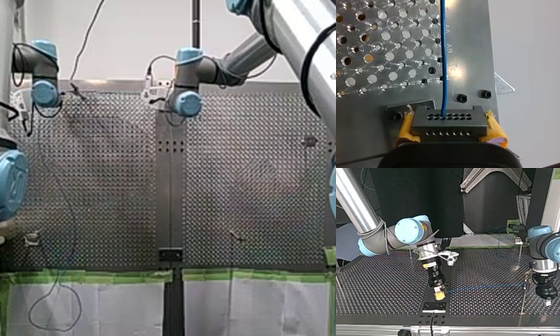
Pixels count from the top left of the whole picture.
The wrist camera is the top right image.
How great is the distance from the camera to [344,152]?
20.7 centimetres

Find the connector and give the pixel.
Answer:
(449, 122)

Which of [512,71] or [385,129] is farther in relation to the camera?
[512,71]

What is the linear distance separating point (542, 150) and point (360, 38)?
29.0 centimetres

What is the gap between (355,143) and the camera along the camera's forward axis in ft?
0.686

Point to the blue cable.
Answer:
(444,52)

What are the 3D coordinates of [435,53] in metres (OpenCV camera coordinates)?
(-0.013, -0.032, 0.223)

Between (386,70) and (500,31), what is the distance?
0.143 m

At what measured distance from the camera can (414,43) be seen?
0.216 meters

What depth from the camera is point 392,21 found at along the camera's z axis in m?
0.209

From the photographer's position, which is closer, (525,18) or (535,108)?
(525,18)

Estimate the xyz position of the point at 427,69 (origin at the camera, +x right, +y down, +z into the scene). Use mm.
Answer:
(-22, -15, 222)

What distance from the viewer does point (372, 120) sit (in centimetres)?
21.2

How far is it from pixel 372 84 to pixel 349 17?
0.065 metres

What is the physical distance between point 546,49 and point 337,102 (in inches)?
10.10

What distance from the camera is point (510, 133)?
11.60 inches

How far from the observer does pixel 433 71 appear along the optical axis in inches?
8.82

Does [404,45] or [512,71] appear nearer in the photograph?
[404,45]

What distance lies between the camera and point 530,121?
0.980ft
